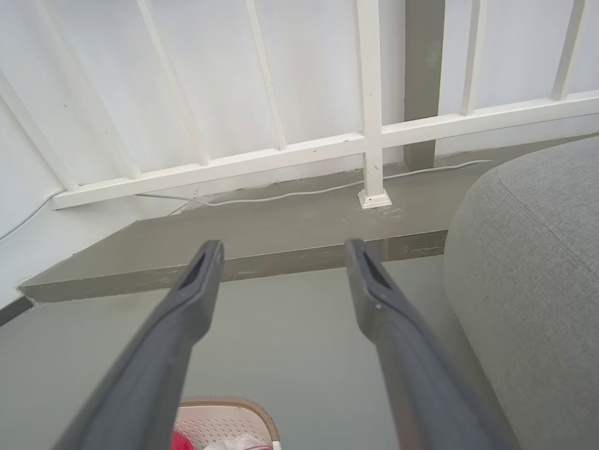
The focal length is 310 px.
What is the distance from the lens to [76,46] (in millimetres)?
743

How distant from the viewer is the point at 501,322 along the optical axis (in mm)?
352

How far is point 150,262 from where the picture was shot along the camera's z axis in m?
0.774

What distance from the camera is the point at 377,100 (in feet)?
2.138

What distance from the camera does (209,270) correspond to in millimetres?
90

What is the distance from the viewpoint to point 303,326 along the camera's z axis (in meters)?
0.629

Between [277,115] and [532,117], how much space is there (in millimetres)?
536

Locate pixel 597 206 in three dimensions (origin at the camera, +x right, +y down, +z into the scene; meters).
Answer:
(0.270, -0.017, 0.291)

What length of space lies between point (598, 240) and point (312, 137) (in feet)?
2.494

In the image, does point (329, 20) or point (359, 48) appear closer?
point (359, 48)

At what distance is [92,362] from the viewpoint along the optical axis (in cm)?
63.7

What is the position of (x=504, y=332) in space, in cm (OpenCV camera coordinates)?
(22.2, 11.7, 34.7)

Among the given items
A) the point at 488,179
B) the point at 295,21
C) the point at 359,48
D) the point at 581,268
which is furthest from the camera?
the point at 295,21

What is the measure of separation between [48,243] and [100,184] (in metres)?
0.250

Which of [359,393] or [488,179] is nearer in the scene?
[488,179]

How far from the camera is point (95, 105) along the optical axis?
0.638m

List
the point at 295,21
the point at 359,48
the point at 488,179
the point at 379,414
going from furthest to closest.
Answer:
the point at 295,21 → the point at 359,48 → the point at 379,414 → the point at 488,179

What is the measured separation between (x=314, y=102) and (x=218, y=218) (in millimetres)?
437

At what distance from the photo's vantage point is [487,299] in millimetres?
377

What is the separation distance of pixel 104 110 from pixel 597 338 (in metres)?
0.868

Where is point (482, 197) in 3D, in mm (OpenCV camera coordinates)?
(227, -34, 401)

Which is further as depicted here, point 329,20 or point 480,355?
point 329,20

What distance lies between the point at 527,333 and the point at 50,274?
3.461 ft
